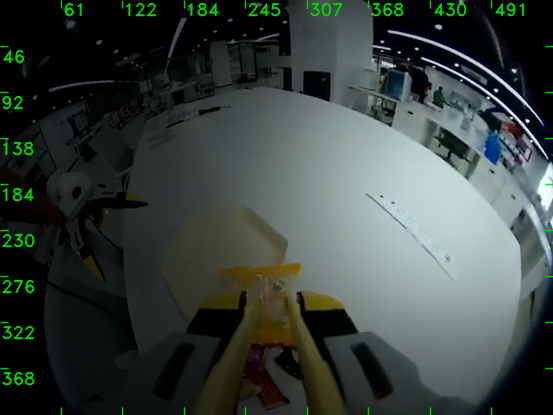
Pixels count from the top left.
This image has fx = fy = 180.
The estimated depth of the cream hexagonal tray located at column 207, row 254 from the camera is 30.4 cm.
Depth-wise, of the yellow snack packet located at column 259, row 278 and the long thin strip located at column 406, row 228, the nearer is the yellow snack packet.
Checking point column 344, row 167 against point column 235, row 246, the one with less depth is point column 235, row 246.
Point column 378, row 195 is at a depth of 39.2 cm.
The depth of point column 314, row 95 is 227.1 cm.
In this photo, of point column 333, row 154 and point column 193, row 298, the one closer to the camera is point column 193, row 298.
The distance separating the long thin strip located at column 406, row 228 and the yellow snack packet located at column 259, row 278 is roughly 32.7 cm.
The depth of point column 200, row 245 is 31.7 cm.
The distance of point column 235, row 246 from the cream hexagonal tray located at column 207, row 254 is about 5.3 cm.
